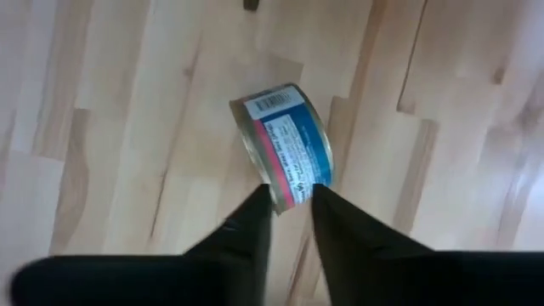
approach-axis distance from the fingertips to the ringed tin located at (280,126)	4 centimetres.
